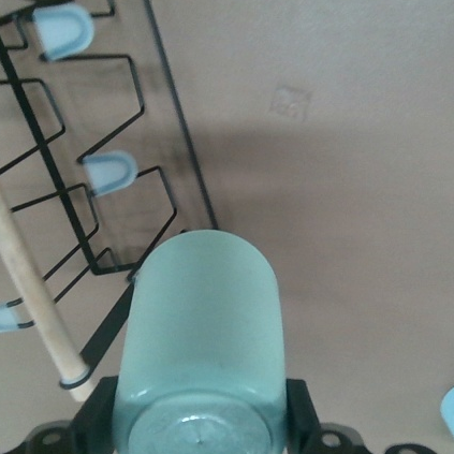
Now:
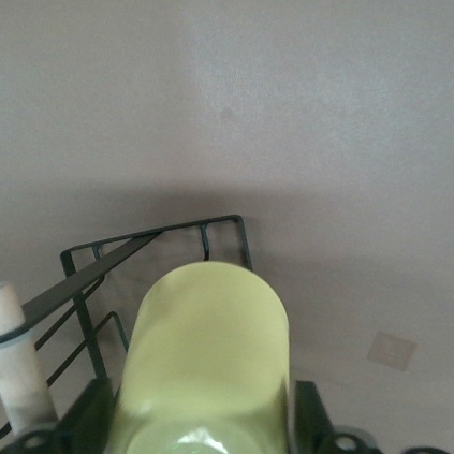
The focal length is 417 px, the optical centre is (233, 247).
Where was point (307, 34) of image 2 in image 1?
out of view
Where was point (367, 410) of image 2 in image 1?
[270, 163]
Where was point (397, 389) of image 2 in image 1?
[295, 140]
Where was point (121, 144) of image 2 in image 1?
out of view
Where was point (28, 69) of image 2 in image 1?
out of view
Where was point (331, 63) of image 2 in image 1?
out of view
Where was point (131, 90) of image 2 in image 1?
out of view
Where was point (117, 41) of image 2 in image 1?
out of view
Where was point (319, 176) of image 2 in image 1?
out of view
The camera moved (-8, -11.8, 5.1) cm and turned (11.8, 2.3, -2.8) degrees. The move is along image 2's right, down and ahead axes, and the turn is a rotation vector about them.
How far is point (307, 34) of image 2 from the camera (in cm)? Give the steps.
Same point in image 1: out of view, so can't triangulate
Depth by eye ≈ 25.8 cm
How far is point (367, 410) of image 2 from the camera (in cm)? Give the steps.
Same point in image 1: (270, 163)
Lens distortion: small
Corrected for the turn = (270, 163) rotated by (-11.8, -2.3, 2.8) degrees = (254, 252)
Disparity in y = 252 − 410 = -158 px
Pixels from centre = 252 − 247 = 5 px
Depth = (focal length × move down − pixels from centre × move ahead) / disparity = (417 × (-11.8) − 5 × 5.1) / (-158) = (-4920.6 − 25.5) / (-158) = -4946.1 / (-158) = 31.3 cm
